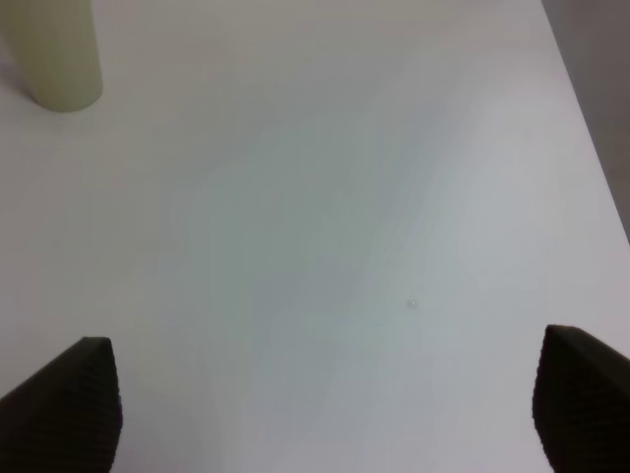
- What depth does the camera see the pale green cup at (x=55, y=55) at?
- I'd estimate 417 millimetres.
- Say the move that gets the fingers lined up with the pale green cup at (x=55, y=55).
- Approximately 182 millimetres left and 33 millimetres up.
